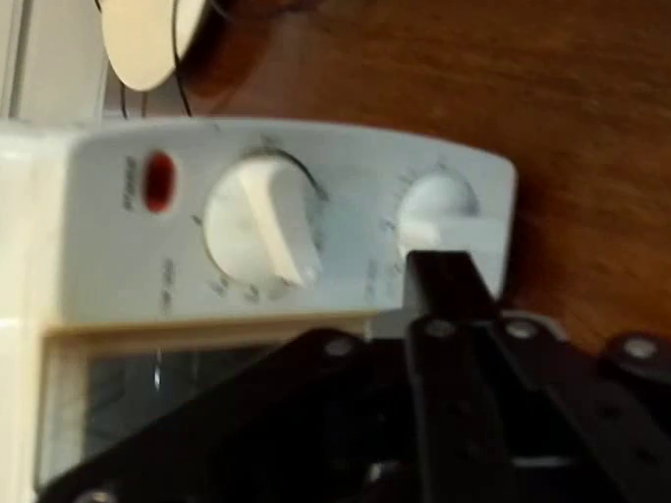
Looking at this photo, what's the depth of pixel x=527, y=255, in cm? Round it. roughly 31 centimetres
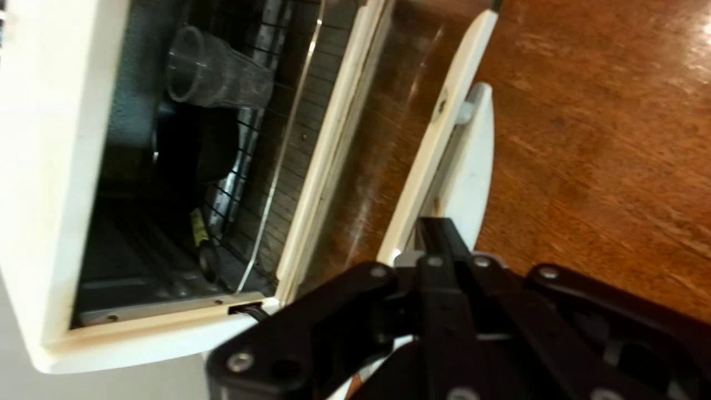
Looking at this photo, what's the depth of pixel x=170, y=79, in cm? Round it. roughly 29 centimetres
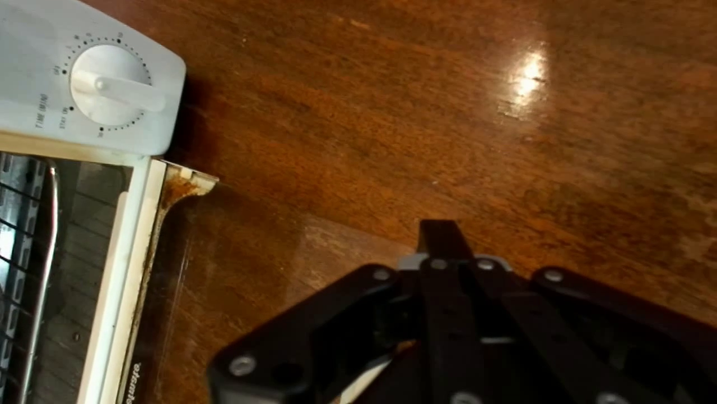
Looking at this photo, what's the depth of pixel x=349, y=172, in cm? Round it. roughly 22 centimetres
